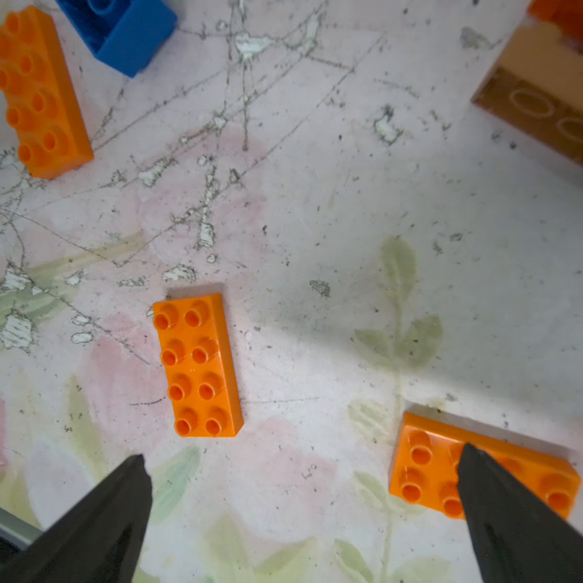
In the image, the sideways direction away from the small blue brick near <123, 29> for the gripper is right.
For the small blue brick near <123, 29> versus the orange brick near <188, 320> in the camera frame, the vertical direction is up.
Best lateral move for the gripper to line up with the orange brick near <188, 320>: left.
